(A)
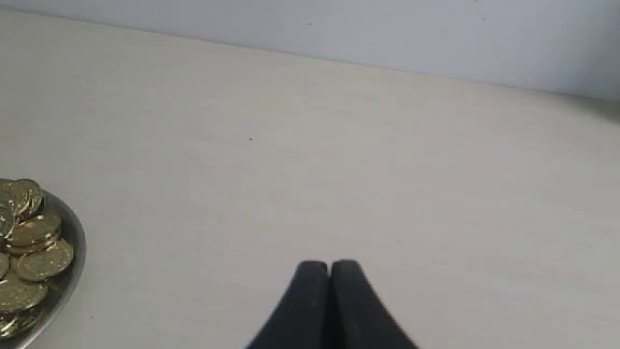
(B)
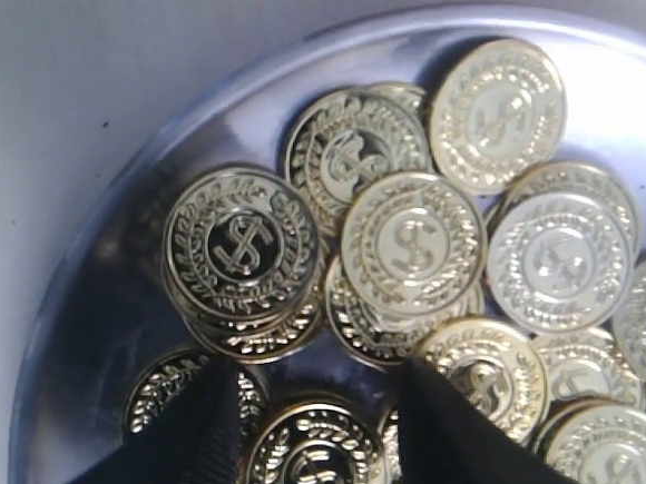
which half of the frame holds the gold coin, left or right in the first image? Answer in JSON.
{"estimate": "left"}
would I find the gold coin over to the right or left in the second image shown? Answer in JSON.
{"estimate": "right"}
